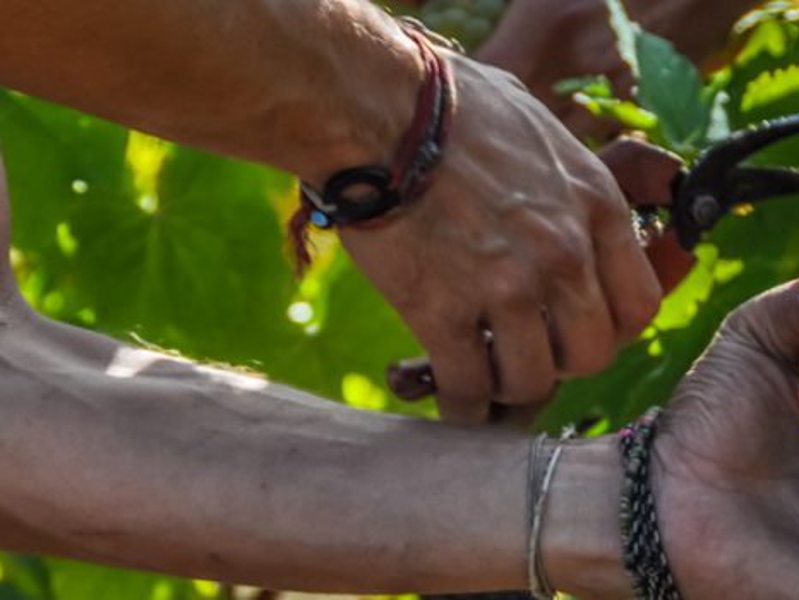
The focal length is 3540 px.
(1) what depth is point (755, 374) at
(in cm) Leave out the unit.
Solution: 123.9
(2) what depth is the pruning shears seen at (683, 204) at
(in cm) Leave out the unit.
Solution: 136.3
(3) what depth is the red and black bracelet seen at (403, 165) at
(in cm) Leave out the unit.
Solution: 128.6
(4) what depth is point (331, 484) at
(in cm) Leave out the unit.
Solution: 130.3
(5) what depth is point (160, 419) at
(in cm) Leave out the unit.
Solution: 134.8
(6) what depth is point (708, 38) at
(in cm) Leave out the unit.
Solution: 167.4
